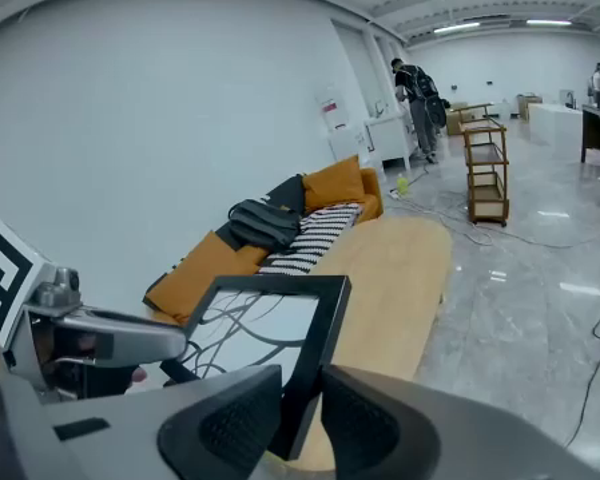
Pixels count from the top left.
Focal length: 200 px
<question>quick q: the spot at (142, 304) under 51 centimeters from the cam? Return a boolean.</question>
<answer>false</answer>
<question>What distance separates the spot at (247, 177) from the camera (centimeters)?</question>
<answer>145.0 centimeters from the camera.</answer>
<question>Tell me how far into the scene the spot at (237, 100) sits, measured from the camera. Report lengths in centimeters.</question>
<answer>134.9 centimeters or so.</answer>
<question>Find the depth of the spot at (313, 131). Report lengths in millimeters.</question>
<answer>The depth is 1943 millimeters.</answer>
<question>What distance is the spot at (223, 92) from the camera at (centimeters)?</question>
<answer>About 127.0 centimeters from the camera.</answer>
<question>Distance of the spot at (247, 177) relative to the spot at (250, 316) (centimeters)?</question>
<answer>Straight line: 145.1 centimeters.</answer>
